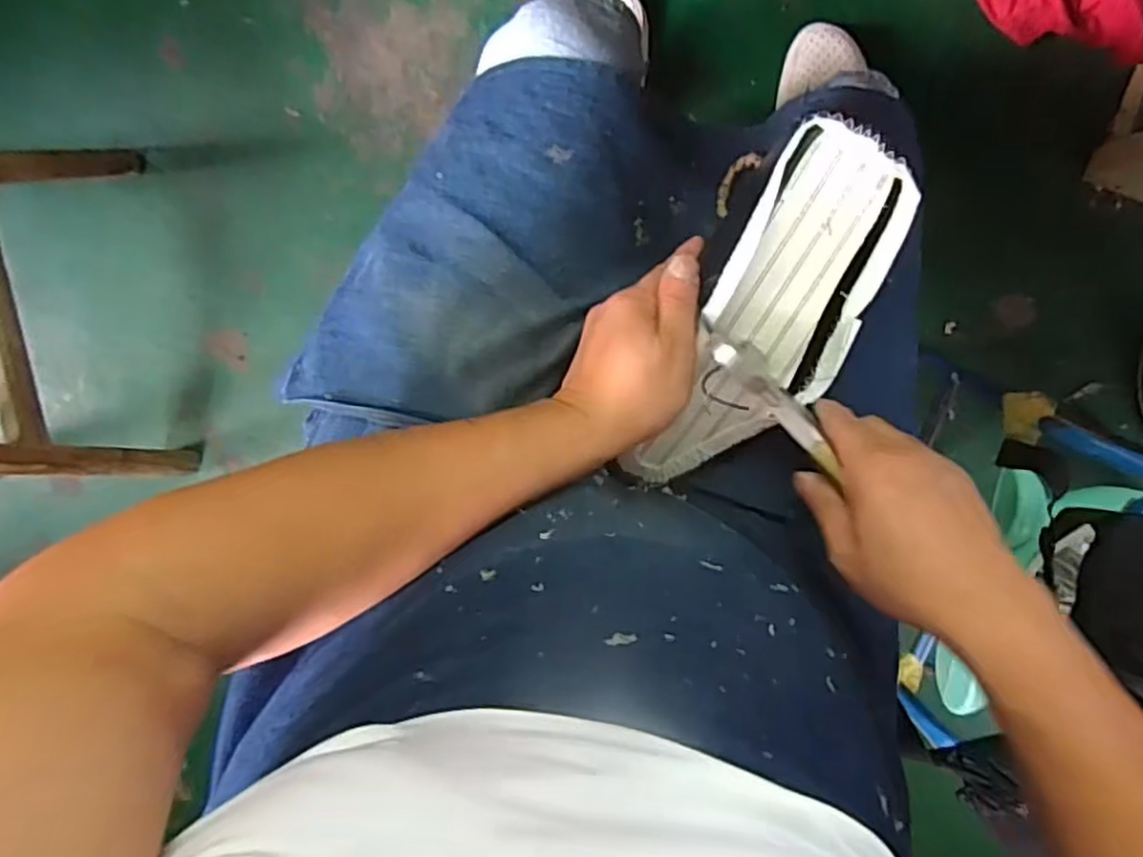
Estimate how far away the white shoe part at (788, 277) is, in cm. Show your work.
Endpoints: (846, 119), (660, 486)
Actual span: about 23.9 cm
Span in pixels = sqrt((846 - 660)^2 + (486 - 119)^2) = 411 px
Focal length: about 710 px
Distance = focal length * actual span / span in pixels = 710 * 23.9 / 411 = 41.3 cm
